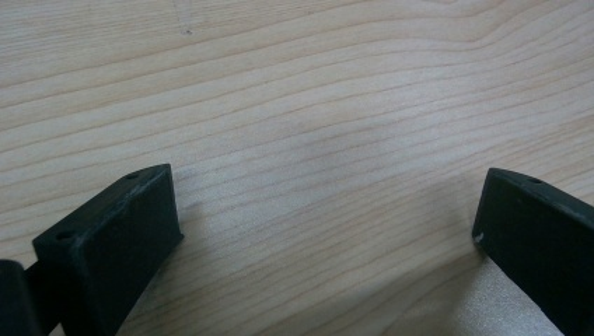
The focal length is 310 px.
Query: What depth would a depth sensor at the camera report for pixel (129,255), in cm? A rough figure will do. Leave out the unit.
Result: 7
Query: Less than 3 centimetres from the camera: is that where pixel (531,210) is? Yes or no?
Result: No.
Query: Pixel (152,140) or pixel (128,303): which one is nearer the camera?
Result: pixel (128,303)
